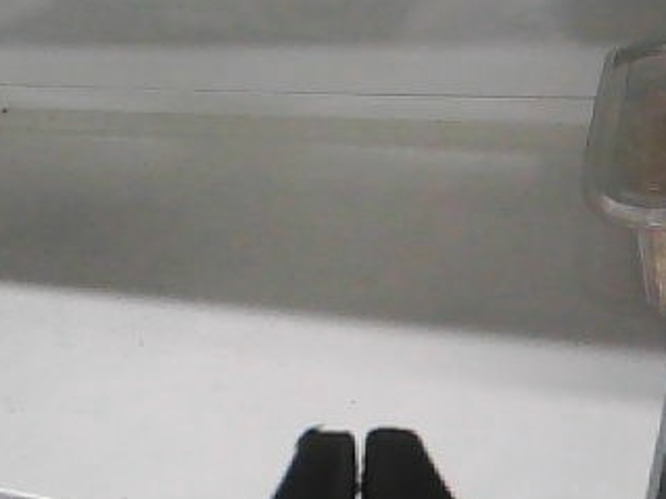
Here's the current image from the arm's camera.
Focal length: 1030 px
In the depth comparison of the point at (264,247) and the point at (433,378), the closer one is the point at (433,378).
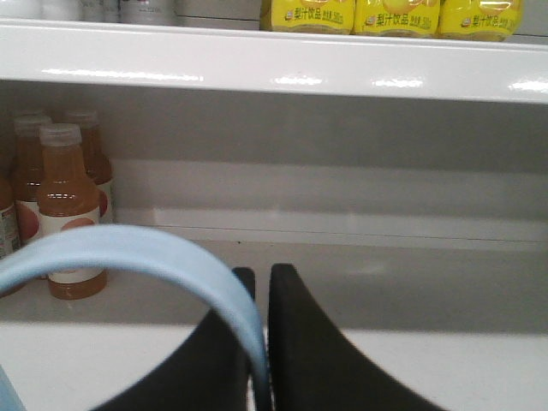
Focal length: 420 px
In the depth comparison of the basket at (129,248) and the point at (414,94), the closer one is the basket at (129,248).
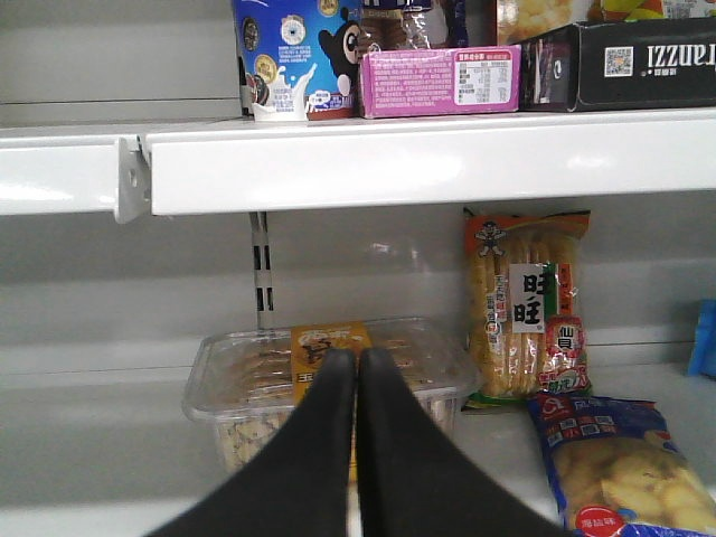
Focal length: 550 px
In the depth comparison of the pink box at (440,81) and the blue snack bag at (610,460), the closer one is the pink box.
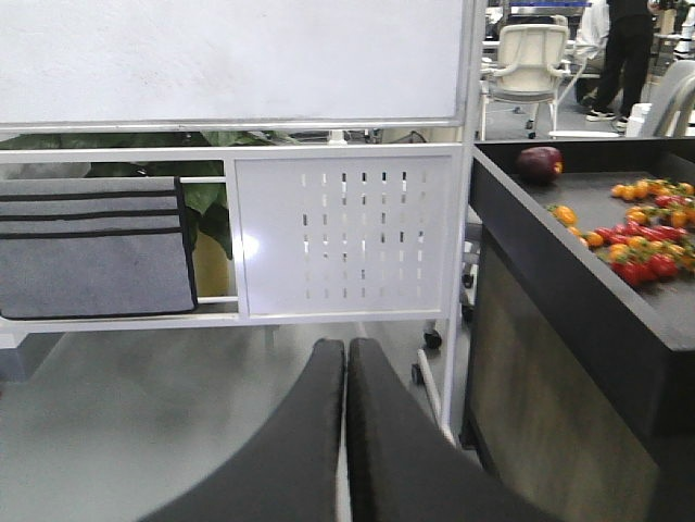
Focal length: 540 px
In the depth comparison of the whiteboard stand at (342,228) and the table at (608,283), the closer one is the table.
